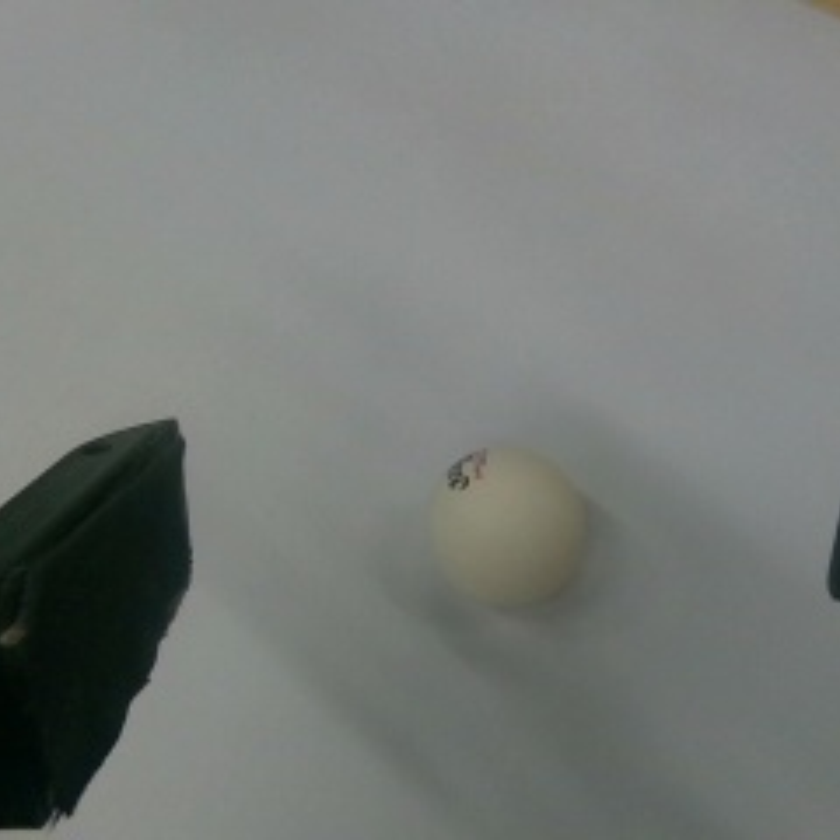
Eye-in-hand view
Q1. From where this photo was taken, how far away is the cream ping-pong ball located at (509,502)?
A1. Approx. 17.9 centimeters

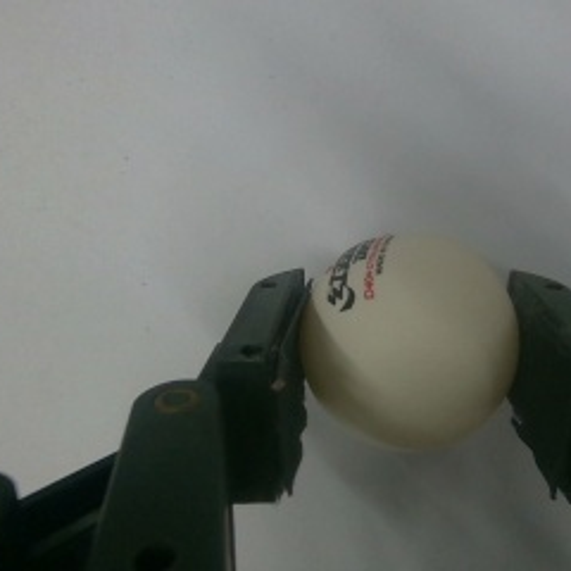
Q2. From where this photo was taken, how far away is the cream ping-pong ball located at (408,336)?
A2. Approx. 6.9 centimeters

